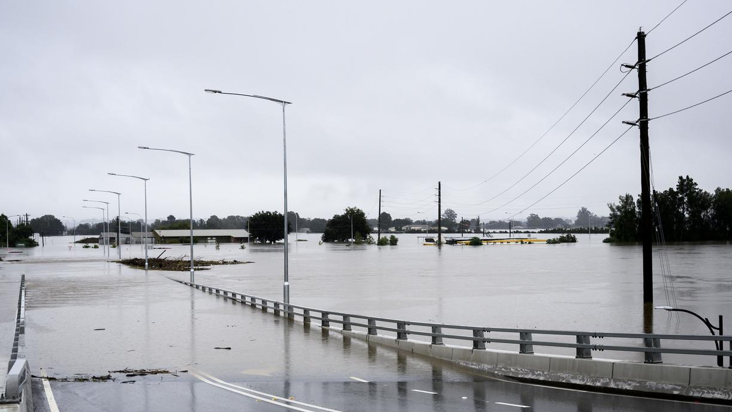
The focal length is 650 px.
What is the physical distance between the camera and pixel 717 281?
156 ft

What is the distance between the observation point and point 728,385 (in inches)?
446

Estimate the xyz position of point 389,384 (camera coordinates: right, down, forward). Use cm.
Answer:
(53, 395, 1434)

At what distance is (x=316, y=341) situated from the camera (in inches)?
862

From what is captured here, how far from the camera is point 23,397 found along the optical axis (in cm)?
1065

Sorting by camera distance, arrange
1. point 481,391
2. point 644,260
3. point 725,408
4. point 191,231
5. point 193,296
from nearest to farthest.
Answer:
1. point 725,408
2. point 481,391
3. point 644,260
4. point 193,296
5. point 191,231

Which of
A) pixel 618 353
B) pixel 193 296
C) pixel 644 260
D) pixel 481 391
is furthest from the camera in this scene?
pixel 193 296

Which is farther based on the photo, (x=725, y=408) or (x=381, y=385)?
(x=381, y=385)

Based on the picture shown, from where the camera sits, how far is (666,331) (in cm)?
2602

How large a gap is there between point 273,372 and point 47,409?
5.71 metres

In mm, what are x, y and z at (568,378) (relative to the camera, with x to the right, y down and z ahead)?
(4310, 3672, 13816)

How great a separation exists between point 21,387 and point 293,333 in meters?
13.7

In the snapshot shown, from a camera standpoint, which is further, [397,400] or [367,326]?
[367,326]

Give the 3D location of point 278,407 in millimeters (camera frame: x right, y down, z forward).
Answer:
(-1627, 3742, 12007)

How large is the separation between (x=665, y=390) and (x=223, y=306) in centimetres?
2577

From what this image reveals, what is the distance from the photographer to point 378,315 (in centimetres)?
3213

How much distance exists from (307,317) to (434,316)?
7.61m

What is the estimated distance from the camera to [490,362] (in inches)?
631

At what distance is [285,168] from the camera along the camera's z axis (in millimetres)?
31625

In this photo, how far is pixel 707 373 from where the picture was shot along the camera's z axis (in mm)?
11650

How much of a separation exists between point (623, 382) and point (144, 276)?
180ft

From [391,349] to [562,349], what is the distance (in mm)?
5956

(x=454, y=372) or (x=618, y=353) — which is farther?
(x=618, y=353)
